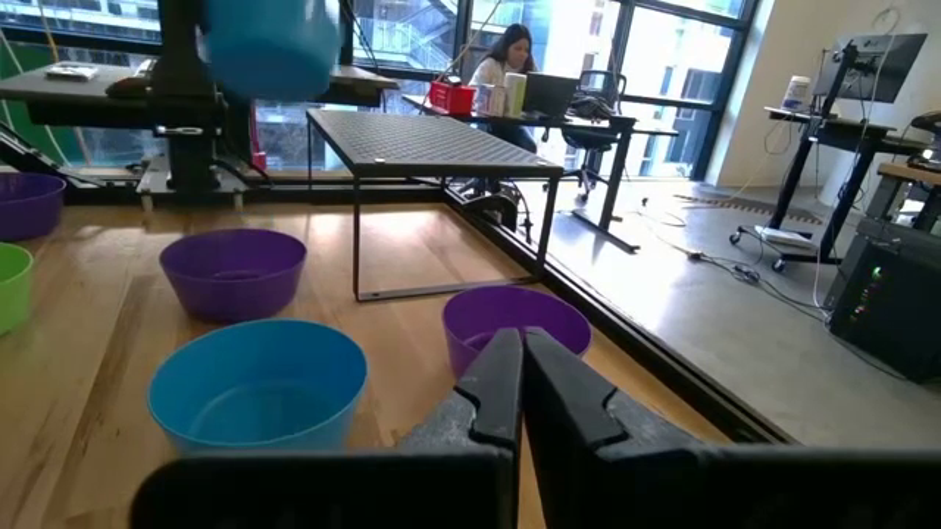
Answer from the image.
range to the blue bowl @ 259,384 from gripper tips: 10.9 inches
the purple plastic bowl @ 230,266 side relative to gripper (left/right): left
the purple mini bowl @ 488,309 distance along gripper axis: 11.3 inches
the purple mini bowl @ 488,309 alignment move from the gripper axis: 0.1 inches left, then 5.0 inches down
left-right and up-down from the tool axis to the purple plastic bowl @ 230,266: 10.2 inches left, then 4.3 inches down
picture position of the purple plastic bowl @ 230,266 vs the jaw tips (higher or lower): higher
